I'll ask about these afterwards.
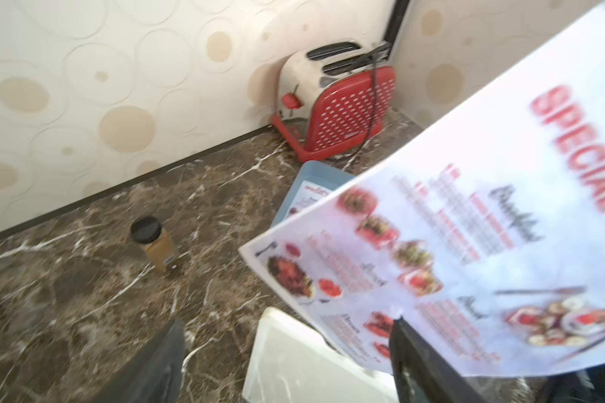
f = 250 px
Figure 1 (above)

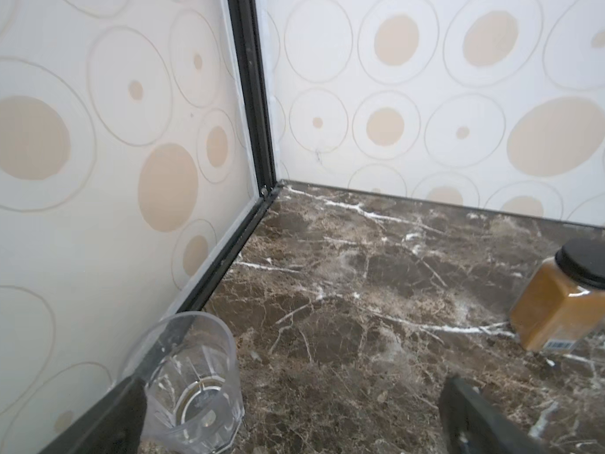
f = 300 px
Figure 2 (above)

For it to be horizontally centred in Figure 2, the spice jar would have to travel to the left.
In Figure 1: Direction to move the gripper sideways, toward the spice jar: left.
